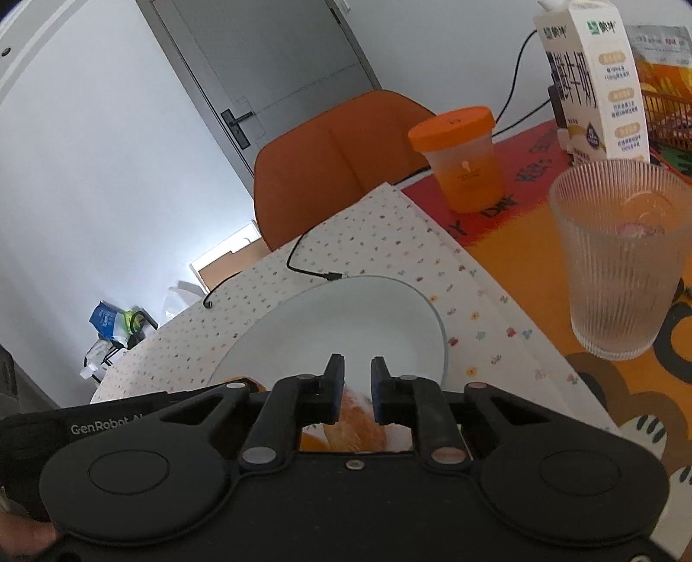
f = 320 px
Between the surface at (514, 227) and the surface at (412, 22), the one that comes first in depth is the surface at (514, 227).
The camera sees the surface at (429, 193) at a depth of 44.2 centimeters.
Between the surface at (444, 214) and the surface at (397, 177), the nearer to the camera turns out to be the surface at (444, 214).
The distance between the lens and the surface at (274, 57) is 128.8 centimeters.
